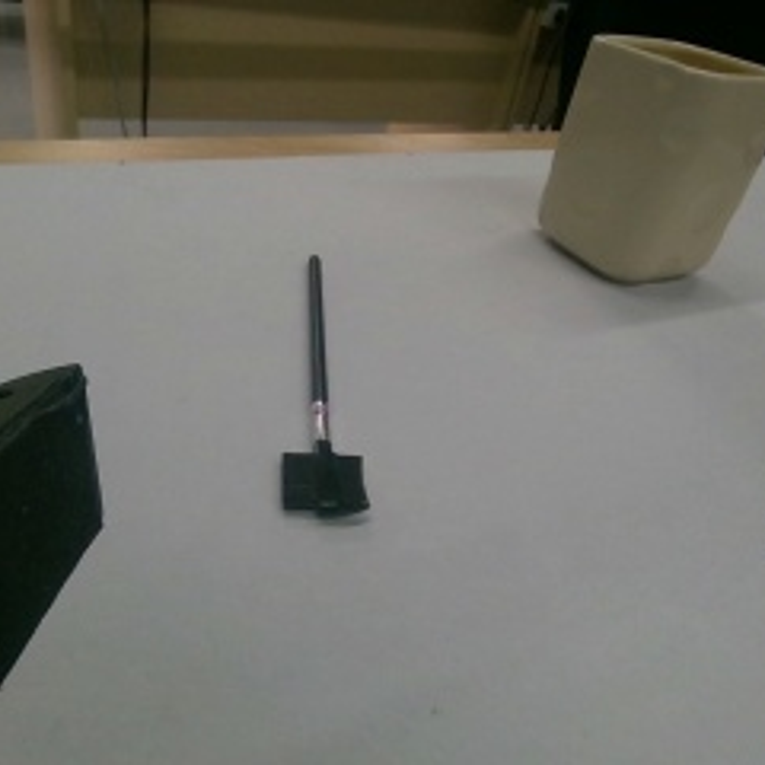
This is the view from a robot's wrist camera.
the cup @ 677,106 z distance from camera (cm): 31
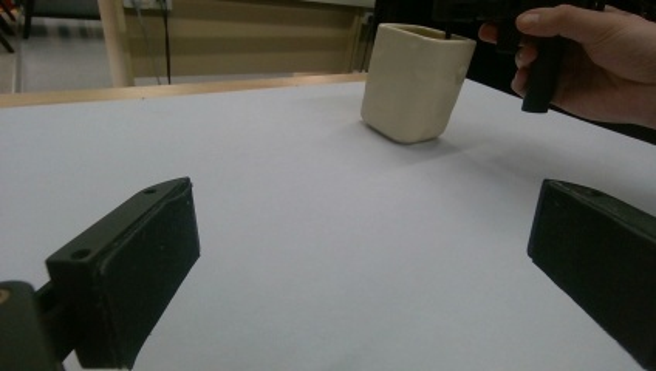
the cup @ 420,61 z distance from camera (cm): 31
